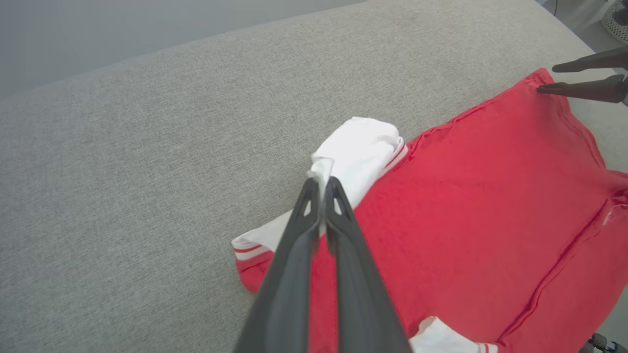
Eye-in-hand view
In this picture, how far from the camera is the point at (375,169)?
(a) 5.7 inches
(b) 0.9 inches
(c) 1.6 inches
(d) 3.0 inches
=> a
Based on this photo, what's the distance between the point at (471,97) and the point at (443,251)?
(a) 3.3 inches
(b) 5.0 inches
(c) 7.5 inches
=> c
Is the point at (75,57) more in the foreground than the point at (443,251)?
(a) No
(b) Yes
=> a
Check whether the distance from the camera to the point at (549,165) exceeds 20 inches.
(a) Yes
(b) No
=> b
